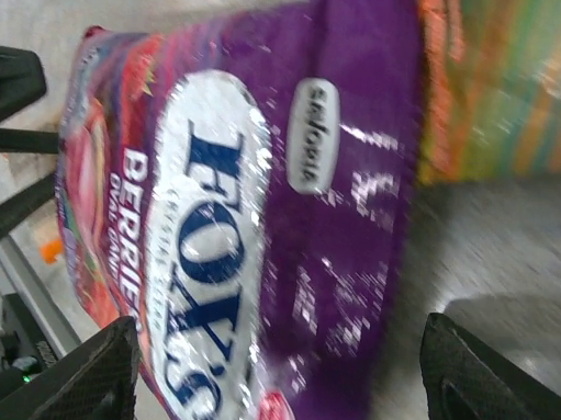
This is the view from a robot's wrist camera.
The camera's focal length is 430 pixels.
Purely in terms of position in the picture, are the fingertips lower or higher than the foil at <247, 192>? lower
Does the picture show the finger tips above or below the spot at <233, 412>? above
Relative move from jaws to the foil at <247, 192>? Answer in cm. 0.8 left, 2.9 up and 1.4 forward
